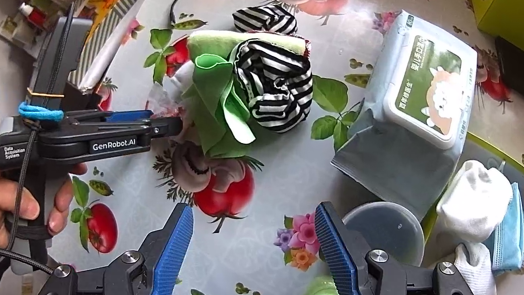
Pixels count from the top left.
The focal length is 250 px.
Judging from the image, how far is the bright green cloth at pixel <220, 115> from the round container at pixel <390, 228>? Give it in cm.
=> That's roughly 16.3 cm.
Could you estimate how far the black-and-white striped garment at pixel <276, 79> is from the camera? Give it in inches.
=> Around 8.2 in.
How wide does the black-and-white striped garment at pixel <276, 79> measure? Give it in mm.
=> It measures about 59 mm.
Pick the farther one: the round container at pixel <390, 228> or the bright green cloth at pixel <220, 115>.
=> The bright green cloth is the farther one.
